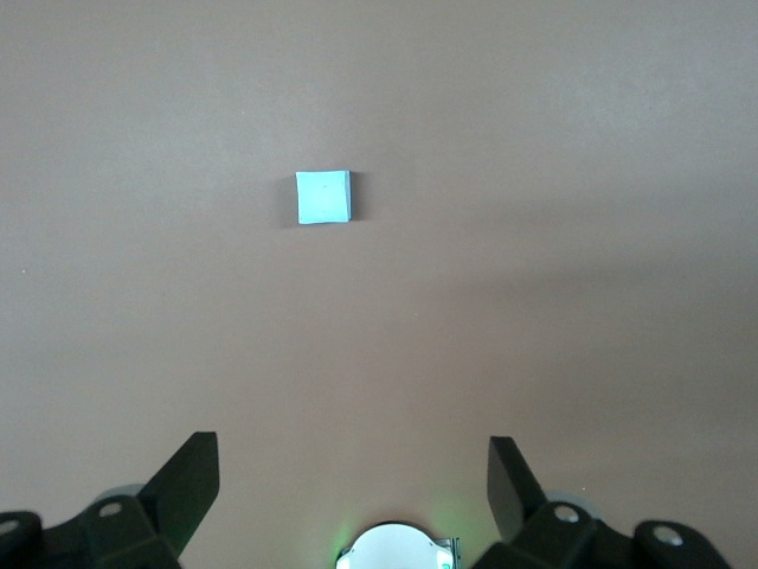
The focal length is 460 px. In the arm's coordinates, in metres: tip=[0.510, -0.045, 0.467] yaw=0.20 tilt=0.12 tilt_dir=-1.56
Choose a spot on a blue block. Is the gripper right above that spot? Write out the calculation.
Blue block: at (322, 190)
Where the gripper would land: (382, 263)
Offset right in the picture ~ -0.068 m
Offset up in the picture ~ 0.097 m
Picture right, in the arm's axes = (cos(yaw), sin(yaw)) = (cos(0.20), sin(0.20)) = (0.980, 0.199)
Picture up, in the arm's axes = (-sin(yaw), cos(yaw)) = (-0.199, 0.980)
Move = offset right * picture right + offset up * picture up = -0.068 * (0.980, 0.199) + 0.097 * (-0.199, 0.980) = (-0.086, 0.082) m
Target = tip + move = (0.510, -0.045) + (-0.086, 0.082) = (0.424, 0.037) m
Length of the move = sqrt((-0.086)**2 + 0.082**2) = 0.119 m
Lined up (within 0.02 m)? 0.119 >= 0.02, so no
